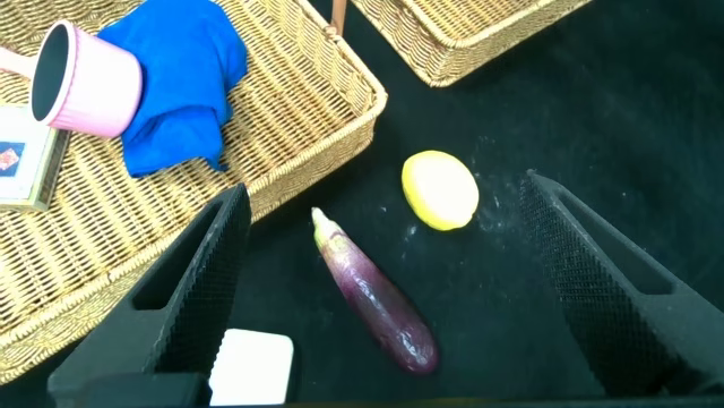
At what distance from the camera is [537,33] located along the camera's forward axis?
494 mm

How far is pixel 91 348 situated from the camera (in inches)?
2.63

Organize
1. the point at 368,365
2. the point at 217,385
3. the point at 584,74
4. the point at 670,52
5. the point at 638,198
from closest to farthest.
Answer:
the point at 217,385 < the point at 368,365 < the point at 638,198 < the point at 584,74 < the point at 670,52

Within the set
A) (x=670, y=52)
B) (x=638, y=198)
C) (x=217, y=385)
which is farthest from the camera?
(x=670, y=52)

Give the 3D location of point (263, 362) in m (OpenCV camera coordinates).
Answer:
(-0.073, 0.126, 0.289)

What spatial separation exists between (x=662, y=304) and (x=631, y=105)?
20.14 inches

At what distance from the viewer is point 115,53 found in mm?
302

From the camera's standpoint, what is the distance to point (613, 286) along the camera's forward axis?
0.267 feet

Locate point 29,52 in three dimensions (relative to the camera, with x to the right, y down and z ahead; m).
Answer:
(-0.339, -0.156, 0.378)

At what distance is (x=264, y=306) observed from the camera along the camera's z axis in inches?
12.73

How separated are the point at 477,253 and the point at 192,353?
1.083 ft

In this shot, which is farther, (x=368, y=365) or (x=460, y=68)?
(x=460, y=68)

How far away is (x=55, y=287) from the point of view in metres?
0.298

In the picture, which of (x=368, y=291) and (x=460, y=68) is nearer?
(x=368, y=291)

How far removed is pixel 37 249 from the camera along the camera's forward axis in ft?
1.005

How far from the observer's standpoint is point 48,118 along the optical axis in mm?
282

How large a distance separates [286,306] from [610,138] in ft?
1.404

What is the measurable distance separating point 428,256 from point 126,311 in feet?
1.023

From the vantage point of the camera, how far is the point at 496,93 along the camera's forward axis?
17.61 inches

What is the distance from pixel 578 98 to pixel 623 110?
0.201 feet

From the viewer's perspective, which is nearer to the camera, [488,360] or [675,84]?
[488,360]

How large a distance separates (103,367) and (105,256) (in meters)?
0.302

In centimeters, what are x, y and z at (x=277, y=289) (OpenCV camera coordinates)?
(-7.0, 7.9, 33.0)
